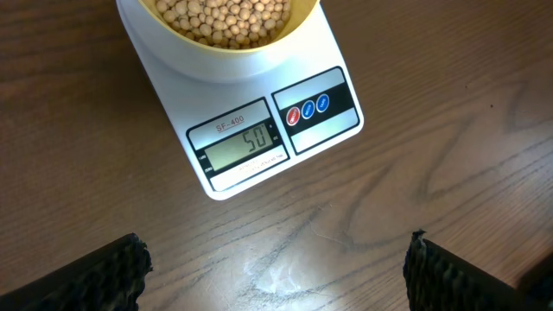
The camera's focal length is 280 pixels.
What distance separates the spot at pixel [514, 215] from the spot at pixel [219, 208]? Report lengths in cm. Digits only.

32.7

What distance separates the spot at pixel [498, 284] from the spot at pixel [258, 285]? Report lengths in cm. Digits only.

20.7

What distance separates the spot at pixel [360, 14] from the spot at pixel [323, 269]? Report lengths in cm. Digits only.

24.5

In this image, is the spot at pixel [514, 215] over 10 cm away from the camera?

yes

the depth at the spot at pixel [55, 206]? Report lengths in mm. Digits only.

207

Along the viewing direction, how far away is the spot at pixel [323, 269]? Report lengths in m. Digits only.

0.257

